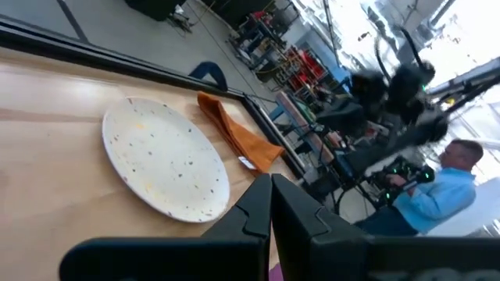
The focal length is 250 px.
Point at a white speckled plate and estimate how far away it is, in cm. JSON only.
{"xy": [162, 153], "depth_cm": 33.4}
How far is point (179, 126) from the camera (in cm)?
40.0
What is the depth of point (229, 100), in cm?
72.4
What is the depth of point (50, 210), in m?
0.186
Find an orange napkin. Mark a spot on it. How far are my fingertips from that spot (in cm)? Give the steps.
Where the fingertips would meet: pixel (275, 186), depth ~ 11.0 cm
Orange napkin: pixel (251, 147), depth ~ 58.5 cm
Ahead = object depth - fingertip depth = 58.5 - 11.0 = 47.5 cm
Right of the fingertips ~ -1.2 cm
Down from the fingertips ~ -0.9 cm
Distance = sqrt(ahead**2 + right**2 + down**2) = sqrt(47.5**2 + (-1.2)**2 + (-0.9)**2) = 47.5 cm
